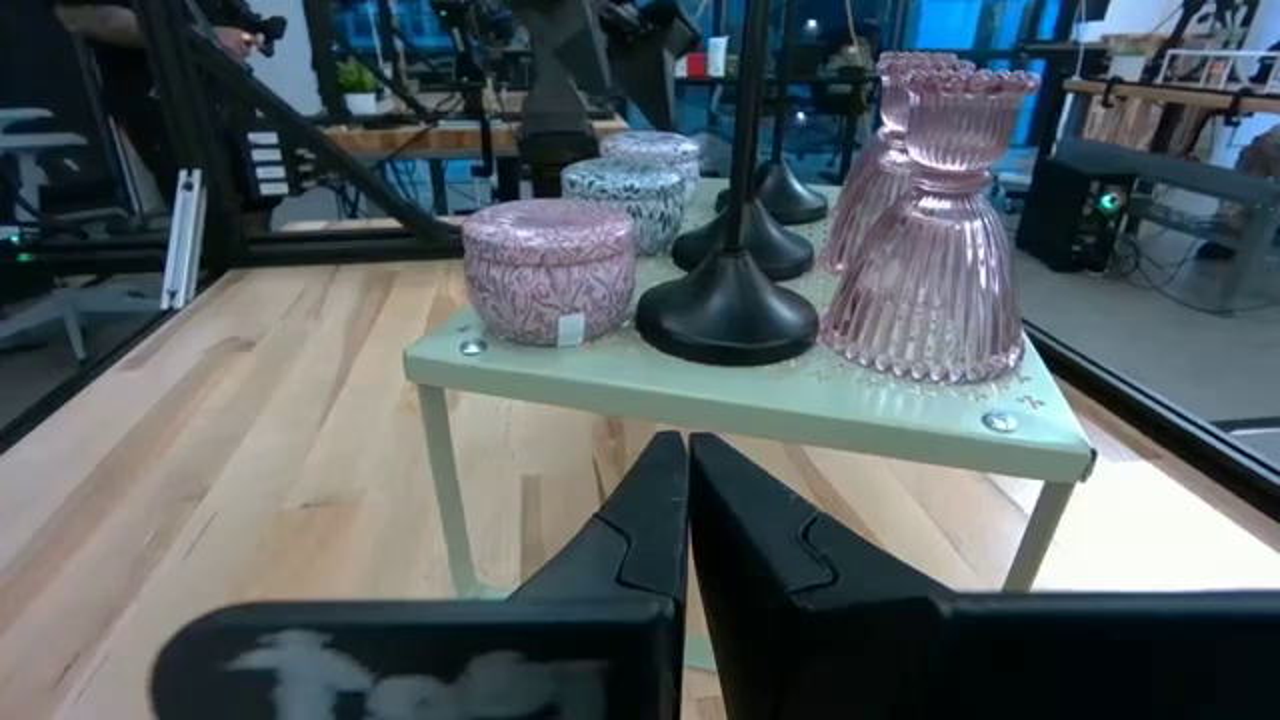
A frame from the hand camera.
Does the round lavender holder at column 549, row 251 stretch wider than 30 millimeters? yep
